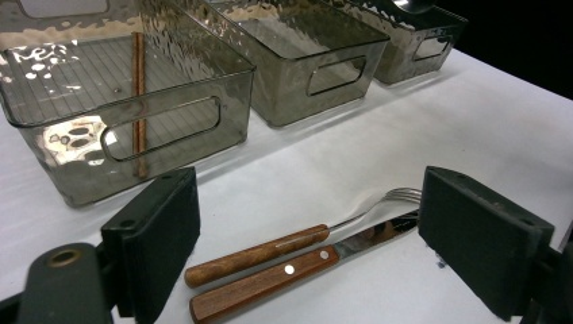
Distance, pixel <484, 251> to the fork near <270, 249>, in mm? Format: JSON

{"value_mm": 137}

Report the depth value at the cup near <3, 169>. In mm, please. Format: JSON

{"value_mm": null}

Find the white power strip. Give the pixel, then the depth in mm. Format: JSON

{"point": null, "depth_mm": null}

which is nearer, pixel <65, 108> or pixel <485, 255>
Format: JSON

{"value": "pixel <485, 255>"}

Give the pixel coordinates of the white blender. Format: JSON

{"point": null}

